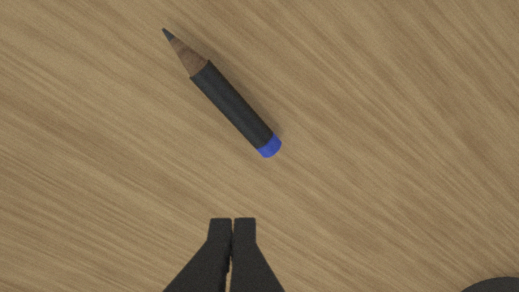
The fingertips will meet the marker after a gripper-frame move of one centimetre to the left, one centimetre up and eleven centimetres forward.
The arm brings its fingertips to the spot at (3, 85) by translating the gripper sixteen centimetres to the left, one centimetre up and twelve centimetres forward.
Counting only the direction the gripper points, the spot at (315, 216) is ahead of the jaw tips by thirteen centimetres.
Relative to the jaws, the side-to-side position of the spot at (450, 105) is fourteen centimetres to the right.
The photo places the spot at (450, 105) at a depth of twenty-four centimetres.
